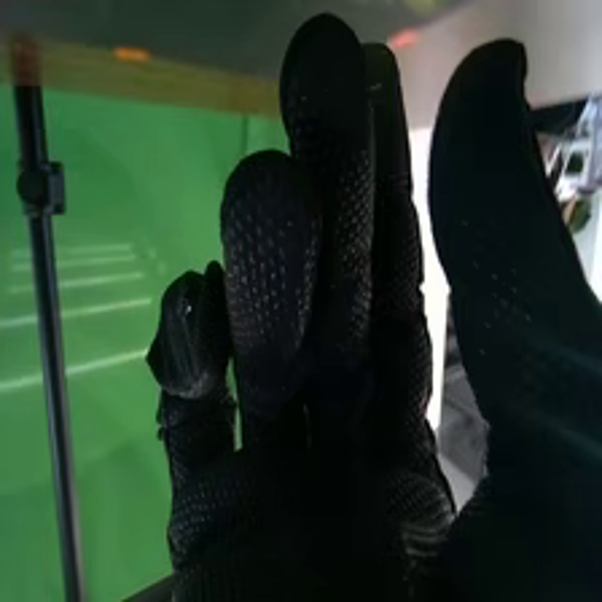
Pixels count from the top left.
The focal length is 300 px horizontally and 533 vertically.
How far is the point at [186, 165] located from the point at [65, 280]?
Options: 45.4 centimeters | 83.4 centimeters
45.4 centimeters
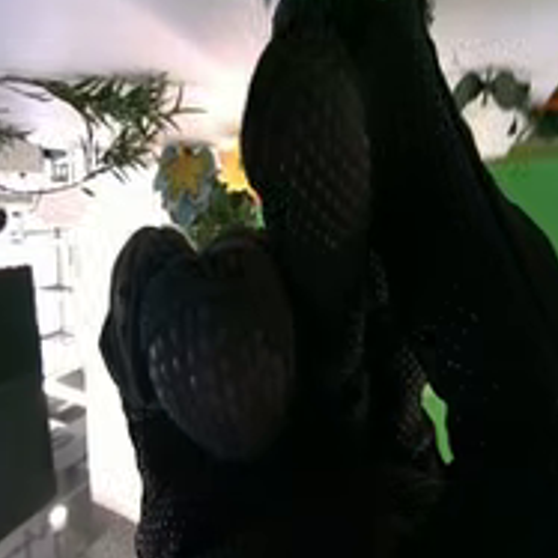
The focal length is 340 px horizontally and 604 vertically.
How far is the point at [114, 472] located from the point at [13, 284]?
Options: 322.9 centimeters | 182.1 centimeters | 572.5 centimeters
322.9 centimeters
